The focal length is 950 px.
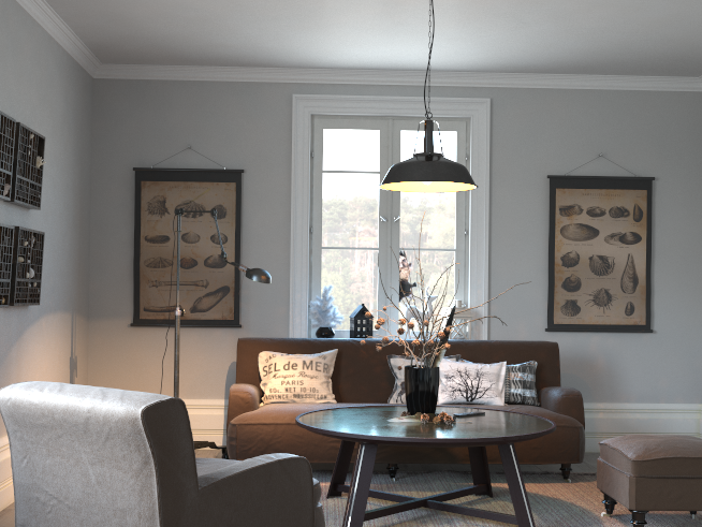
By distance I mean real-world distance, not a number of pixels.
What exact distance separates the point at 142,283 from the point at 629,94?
12.5 ft

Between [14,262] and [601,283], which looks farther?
[601,283]

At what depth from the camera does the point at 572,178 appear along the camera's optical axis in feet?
22.8

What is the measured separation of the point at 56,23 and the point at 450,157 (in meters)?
2.88

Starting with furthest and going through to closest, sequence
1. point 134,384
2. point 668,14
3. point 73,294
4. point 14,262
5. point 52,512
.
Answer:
1. point 134,384
2. point 73,294
3. point 668,14
4. point 14,262
5. point 52,512

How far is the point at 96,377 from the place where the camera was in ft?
22.3

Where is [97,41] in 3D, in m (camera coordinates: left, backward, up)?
(1.64, -6.20, 1.44)

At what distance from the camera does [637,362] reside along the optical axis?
6.96 metres

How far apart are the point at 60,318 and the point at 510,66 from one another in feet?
11.5

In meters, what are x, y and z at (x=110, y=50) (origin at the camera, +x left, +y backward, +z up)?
(1.62, -6.44, 1.43)

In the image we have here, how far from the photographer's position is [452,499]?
5104 mm

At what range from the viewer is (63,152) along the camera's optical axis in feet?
20.0

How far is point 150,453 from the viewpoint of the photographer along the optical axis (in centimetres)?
280

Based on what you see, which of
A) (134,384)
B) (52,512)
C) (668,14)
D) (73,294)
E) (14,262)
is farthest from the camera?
(134,384)

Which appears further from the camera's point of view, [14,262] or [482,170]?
[482,170]

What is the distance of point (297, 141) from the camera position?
22.6ft

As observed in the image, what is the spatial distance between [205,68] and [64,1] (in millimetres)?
1574

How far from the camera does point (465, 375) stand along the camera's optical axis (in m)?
5.97

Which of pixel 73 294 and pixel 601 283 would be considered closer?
pixel 73 294

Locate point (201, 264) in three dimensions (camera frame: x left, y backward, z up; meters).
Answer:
(1.07, -6.81, -0.01)

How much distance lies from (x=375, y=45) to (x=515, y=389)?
2396mm

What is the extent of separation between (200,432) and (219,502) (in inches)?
152

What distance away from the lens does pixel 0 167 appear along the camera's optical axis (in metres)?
4.71
